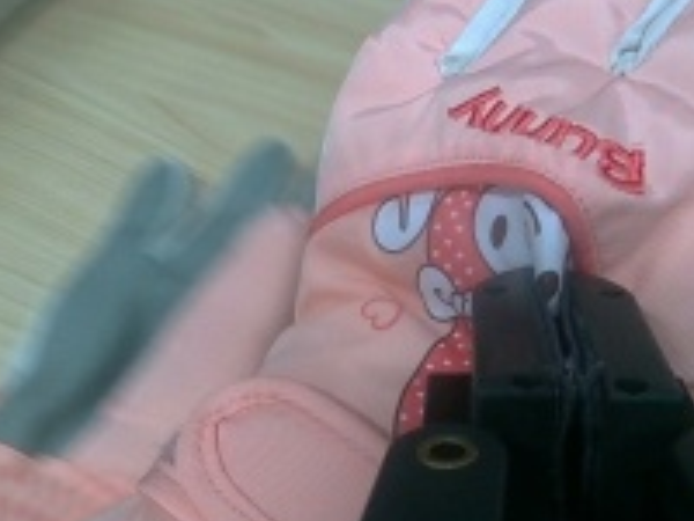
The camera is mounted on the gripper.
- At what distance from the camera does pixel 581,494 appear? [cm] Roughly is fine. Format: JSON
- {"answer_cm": 8}
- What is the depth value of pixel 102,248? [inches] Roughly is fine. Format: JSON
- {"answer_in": 11}
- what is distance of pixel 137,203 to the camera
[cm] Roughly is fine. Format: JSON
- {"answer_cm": 29}
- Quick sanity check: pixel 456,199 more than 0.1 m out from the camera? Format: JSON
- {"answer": true}
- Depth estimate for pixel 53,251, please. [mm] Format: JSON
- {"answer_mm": 312}
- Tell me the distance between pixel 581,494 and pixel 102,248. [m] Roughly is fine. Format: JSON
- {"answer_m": 0.23}
